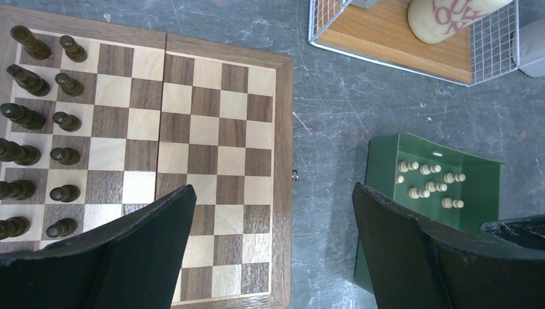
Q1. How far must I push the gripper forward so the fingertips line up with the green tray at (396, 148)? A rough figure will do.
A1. Approx. 14 cm

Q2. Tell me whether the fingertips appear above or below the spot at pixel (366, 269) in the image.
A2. Above

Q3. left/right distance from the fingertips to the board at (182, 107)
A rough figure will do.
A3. 9 cm left

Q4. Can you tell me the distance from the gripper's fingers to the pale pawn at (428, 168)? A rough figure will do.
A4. Approx. 35 cm

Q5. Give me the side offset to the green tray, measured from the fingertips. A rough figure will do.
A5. 15 cm right

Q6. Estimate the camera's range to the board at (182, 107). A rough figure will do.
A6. Approx. 29 cm

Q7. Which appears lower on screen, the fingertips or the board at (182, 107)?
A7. The fingertips

